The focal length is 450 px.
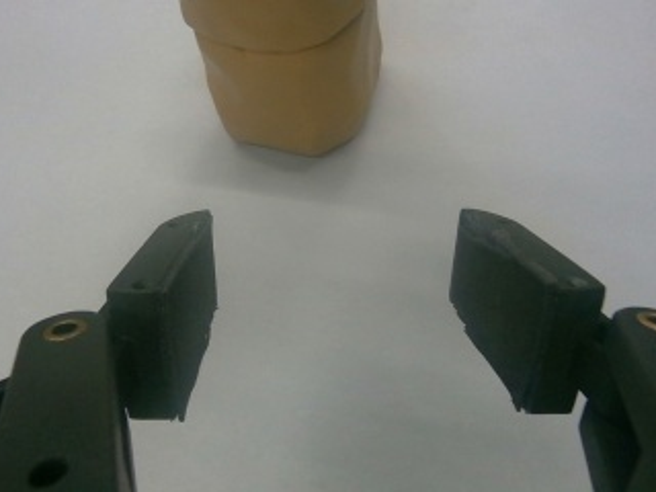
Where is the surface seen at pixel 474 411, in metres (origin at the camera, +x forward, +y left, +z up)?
(0.145, -0.047, -0.053)

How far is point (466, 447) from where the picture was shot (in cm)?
14.0

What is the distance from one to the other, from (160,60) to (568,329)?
24.2 centimetres

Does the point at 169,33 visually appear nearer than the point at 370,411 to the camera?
No

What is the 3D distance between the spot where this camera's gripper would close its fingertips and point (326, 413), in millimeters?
59

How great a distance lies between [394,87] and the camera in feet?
0.723

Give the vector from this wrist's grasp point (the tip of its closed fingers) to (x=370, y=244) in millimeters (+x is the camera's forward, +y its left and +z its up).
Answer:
(64, -14, 7)

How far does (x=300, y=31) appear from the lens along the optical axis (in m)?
0.142

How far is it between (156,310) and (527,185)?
164 mm

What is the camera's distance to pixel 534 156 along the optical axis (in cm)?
19.5

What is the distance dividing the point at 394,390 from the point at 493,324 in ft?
0.224

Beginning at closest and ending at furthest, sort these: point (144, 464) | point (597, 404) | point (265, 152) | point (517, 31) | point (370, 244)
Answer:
point (597, 404) → point (144, 464) → point (370, 244) → point (265, 152) → point (517, 31)

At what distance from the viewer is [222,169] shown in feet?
0.655

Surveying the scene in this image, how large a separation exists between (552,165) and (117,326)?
183mm

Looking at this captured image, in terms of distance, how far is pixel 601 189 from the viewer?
185 mm

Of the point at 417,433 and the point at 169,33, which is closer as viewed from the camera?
the point at 417,433

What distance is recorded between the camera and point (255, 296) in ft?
0.552

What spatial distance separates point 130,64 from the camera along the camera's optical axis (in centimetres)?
24.0

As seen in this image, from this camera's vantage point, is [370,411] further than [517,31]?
No

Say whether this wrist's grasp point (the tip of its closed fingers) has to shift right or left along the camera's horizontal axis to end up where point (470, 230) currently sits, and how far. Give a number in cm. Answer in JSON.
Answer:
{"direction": "right", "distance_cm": 2.8}

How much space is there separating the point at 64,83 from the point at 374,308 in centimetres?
21.0

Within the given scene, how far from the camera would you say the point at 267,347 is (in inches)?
6.23

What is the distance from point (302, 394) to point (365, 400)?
0.070ft

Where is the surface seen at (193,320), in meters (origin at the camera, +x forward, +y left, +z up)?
(0.086, 0.026, -0.015)

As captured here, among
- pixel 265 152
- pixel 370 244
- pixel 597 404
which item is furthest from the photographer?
pixel 265 152

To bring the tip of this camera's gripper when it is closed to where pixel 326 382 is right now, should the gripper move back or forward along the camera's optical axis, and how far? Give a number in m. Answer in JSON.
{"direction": "forward", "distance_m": 0.039}

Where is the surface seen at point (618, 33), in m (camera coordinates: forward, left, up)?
(0.231, -0.145, 0.107)
